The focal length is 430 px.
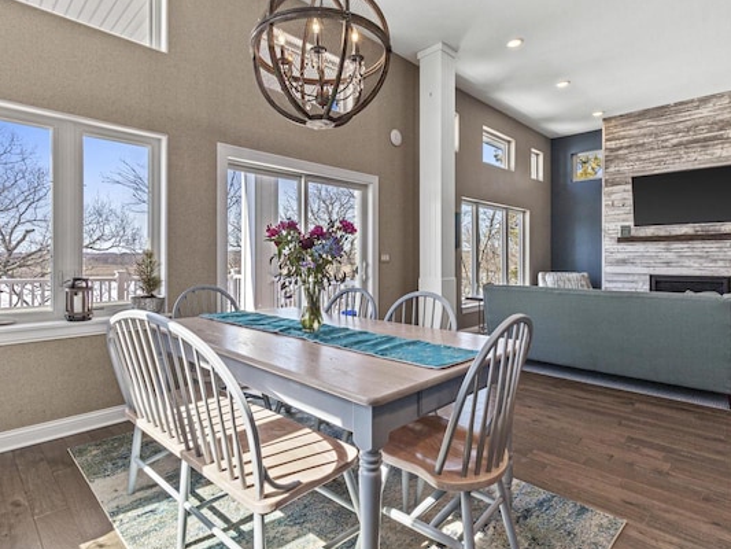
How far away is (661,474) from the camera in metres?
2.39

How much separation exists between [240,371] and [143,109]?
2.27 meters

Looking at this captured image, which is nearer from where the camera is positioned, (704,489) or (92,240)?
(704,489)

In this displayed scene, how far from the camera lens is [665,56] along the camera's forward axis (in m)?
5.19

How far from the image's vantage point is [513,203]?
733 centimetres

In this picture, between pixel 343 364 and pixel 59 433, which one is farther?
pixel 59 433

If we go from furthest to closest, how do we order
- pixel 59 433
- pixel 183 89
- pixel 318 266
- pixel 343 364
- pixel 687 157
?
pixel 687 157, pixel 183 89, pixel 59 433, pixel 318 266, pixel 343 364

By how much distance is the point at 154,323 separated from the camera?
4.61 feet

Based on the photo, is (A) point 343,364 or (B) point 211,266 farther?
(B) point 211,266

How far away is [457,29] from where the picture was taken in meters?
4.52

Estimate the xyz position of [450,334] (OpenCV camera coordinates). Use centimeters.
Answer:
(42, 29, 217)

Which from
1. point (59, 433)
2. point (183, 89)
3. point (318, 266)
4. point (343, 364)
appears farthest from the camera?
point (183, 89)

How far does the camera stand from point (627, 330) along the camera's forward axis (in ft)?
12.1

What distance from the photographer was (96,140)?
2836 millimetres

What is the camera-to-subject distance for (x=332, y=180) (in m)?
4.45

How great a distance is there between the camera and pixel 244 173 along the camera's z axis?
371cm

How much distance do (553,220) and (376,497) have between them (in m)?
8.11

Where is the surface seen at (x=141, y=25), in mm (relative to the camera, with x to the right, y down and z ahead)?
(-1658, -1844, 3062)

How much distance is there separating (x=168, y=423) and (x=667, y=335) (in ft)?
12.0

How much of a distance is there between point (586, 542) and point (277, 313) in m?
1.94

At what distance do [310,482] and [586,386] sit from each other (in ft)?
11.0

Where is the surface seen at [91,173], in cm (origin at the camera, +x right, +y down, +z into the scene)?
(-188, -69, 282)

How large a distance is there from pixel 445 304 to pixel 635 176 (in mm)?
6028
